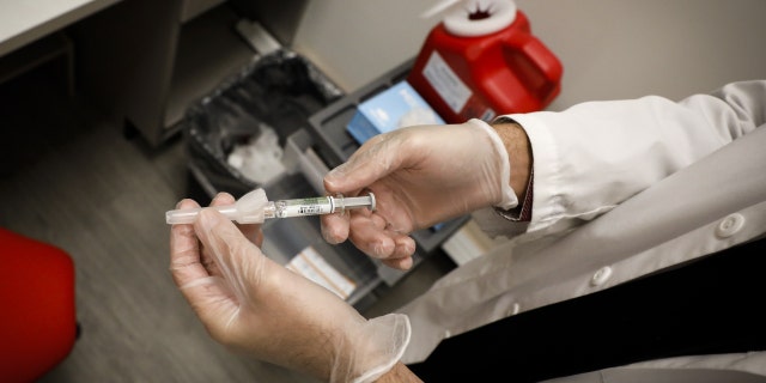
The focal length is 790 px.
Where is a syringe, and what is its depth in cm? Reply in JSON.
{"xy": [275, 208], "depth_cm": 64.2}
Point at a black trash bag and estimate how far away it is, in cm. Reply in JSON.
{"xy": [251, 114], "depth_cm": 114.7}
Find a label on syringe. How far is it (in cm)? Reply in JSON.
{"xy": [304, 207], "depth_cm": 64.8}
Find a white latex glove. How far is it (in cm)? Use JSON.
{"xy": [418, 184], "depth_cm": 70.2}
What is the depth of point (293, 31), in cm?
128.8
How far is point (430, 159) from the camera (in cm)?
67.0
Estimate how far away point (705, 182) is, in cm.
60.9
